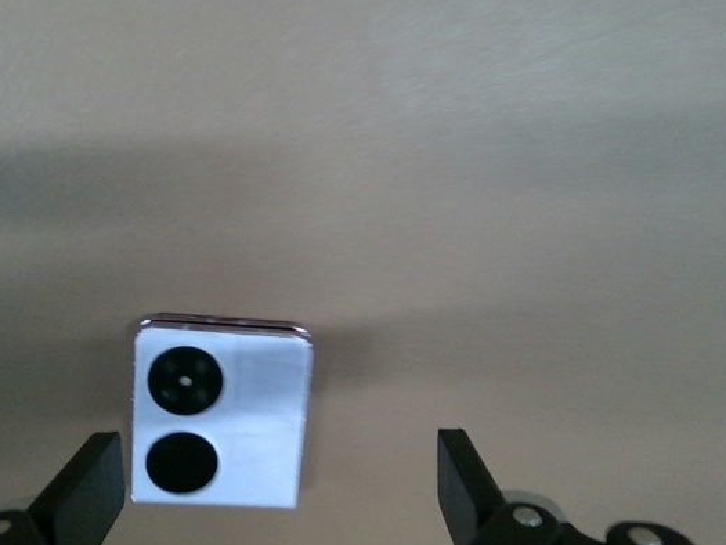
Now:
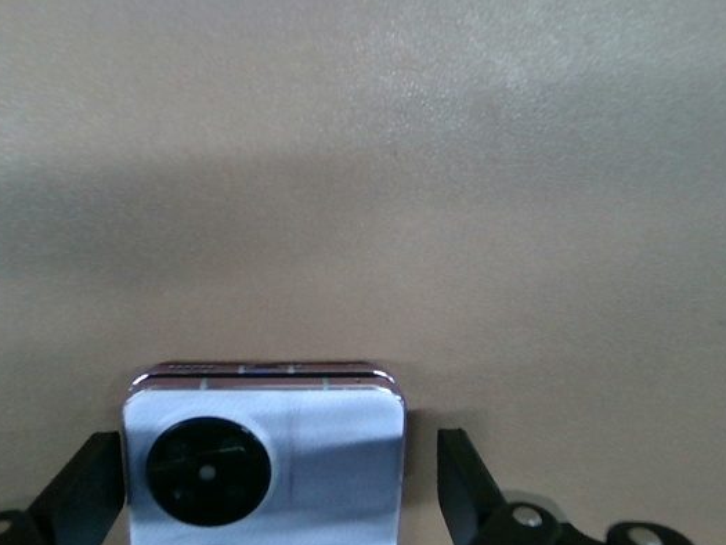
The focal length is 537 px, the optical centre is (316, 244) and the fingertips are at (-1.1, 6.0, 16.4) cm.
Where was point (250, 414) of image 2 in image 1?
[214, 347]
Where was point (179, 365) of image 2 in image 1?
[170, 315]
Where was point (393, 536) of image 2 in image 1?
[301, 430]
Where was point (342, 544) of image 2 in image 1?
[267, 434]
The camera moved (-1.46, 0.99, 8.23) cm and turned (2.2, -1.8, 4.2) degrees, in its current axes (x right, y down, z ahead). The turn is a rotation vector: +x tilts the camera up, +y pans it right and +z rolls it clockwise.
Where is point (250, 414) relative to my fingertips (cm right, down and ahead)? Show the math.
In image 1: (214, 347)
Lens distortion: small
Without the rotation = (214, 347) rotated by (-2.2, 1.8, -4.2) degrees = (239, 375)
Parallax in y = 375 - 414 = -39 px
Pixels from centre = 375 - 244 = 131 px
Depth = (focal length * move down - pixels from centre * move ahead) / parallax = (537 * 0.99 - 131 * 8.23) / (-39) = (531.63 - 1078.13) / (-39) = -546.5 / (-39) = 14.0 cm
Right of the camera = (x - centre x) * depth / focal length = (250 - 316) * 14.0 / 537 = -1.7 cm
Down from the camera = (y - centre y) * depth / focal length = (414 - 244) * 14.0 / 537 = 4.4 cm
From the fingertips = (right, down, depth) - fingertips = (-1.7, 4.4, 14.0) - (-1.1, 6.0, 16.4) = (-0.6, -1.6, -2.4) cm
Between the fingers? maybe
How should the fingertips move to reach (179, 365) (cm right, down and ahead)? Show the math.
In image 1: (170, 315)
Lens distortion: small
Without the rotation = (170, 315) rotated by (-2.2, 1.8, -4.2) degrees = (193, 345)
Parallax in y = 345 - 365 = -20 px
Pixels from centre = 345 - 244 = 101 px
Depth = (focal length * move down - pixels from centre * move ahead) / parallax = (537 * 0.99 - 101 * 8.23) / (-20) = (531.63 - 831.23) / (-20) = -299.6 / (-20) = 15.0 cm
Right of the camera = (x - centre x) * depth / focal length = (179 - 316) * 15.0 / 537 = -3.8 cm
Down from the camera = (y - centre y) * depth / focal length = (365 - 244) * 15.0 / 537 = 3.4 cm
From the fingertips = (right, down, depth) - fingertips = (-3.8, 3.4, 15.0) - (-1.1, 6.0, 16.4) = (-2.7, -2.6, -1.4) cm
Between the fingers? no
